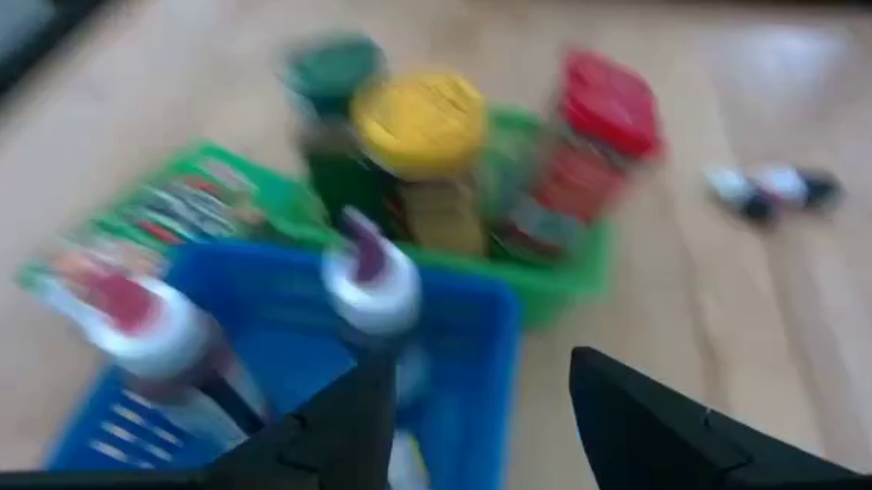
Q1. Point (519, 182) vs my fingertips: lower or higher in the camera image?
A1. higher

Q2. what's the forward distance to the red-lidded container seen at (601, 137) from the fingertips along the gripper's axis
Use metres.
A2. around 0.107 metres

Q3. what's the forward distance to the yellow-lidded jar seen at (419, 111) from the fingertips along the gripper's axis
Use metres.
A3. around 0.098 metres

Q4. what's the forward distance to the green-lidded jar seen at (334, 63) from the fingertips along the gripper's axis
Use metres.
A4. around 0.127 metres

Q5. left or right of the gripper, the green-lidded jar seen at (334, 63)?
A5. left

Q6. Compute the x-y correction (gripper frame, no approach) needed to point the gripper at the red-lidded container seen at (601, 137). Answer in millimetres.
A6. 56 millimetres to the right, 42 millimetres up

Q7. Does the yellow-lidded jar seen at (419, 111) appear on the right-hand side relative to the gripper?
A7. nope

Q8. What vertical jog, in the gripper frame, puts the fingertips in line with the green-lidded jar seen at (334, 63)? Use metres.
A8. 0.070 metres up

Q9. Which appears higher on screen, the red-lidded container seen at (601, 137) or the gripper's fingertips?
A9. the red-lidded container seen at (601, 137)

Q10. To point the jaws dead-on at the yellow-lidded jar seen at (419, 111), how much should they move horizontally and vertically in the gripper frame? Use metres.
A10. 0.016 metres to the left, 0.051 metres up

